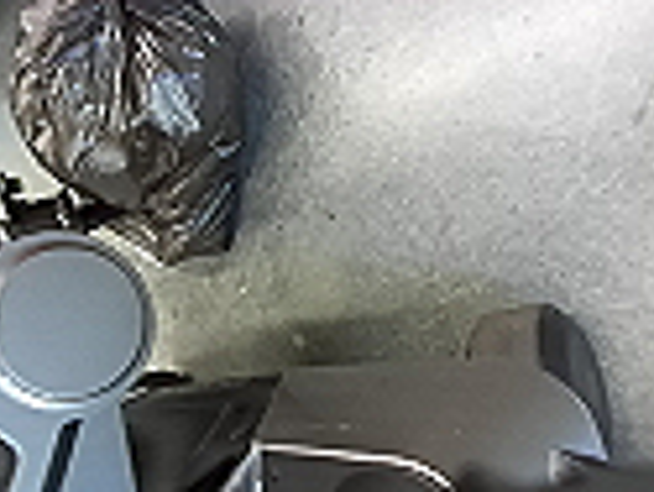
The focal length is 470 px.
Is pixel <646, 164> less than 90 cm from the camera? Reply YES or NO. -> YES
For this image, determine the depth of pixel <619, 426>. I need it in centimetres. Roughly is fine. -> about 40 cm
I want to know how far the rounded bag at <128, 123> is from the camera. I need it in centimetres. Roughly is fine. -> about 50 cm
